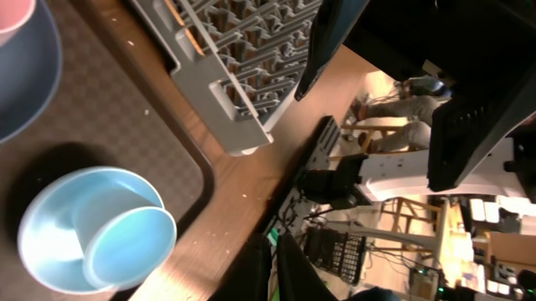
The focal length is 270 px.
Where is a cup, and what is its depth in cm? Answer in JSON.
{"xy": [126, 229], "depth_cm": 25.8}
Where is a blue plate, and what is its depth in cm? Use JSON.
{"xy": [48, 246], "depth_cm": 25.0}
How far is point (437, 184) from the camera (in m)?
0.132
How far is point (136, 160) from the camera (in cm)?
33.8
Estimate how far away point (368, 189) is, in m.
0.434
